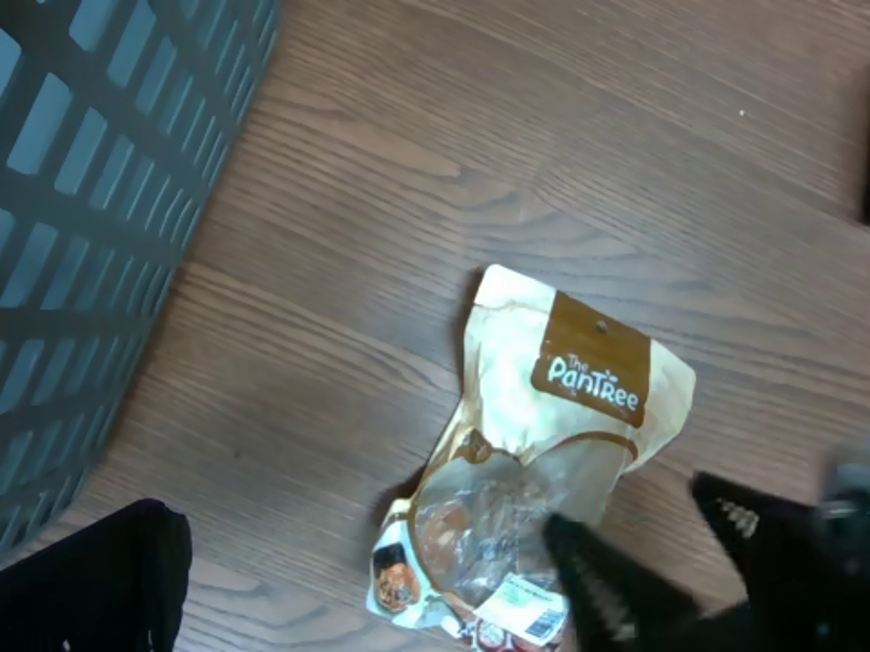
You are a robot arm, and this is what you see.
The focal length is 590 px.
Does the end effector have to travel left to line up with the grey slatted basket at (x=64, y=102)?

yes

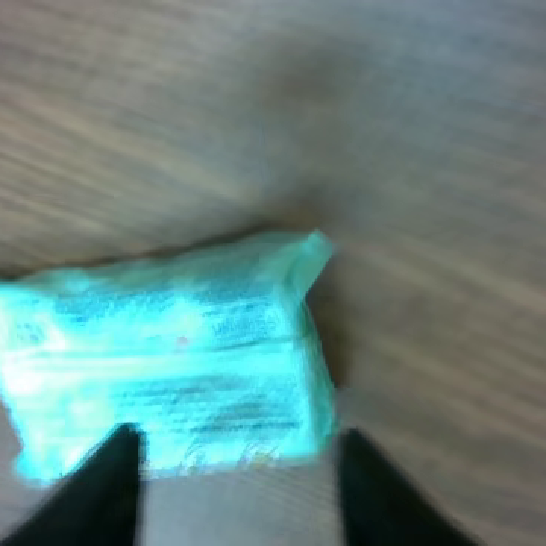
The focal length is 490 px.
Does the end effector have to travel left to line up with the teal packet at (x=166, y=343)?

yes

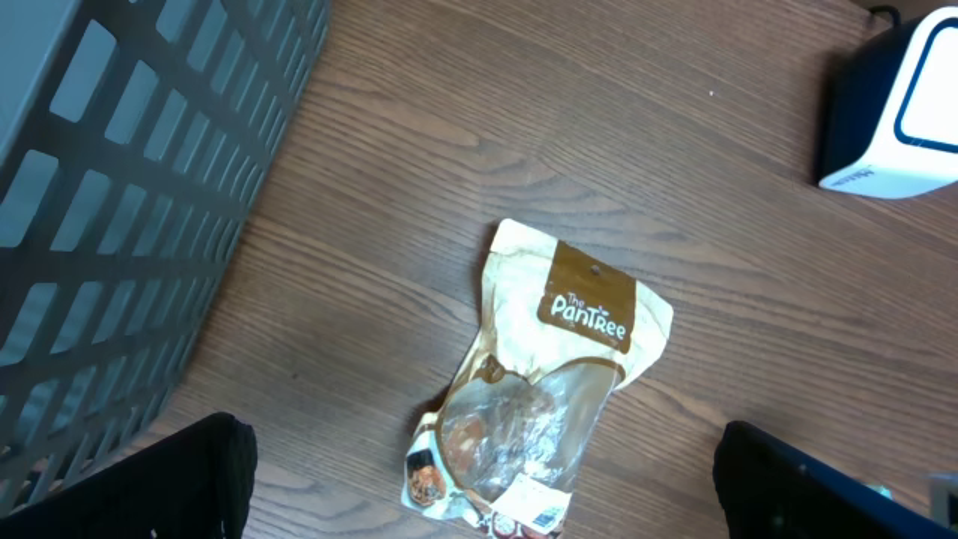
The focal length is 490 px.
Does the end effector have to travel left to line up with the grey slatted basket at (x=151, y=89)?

yes

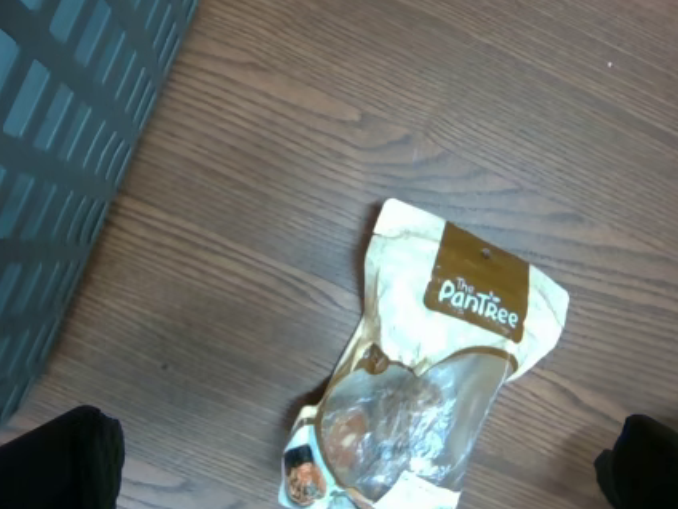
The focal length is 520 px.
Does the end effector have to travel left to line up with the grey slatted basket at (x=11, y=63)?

yes

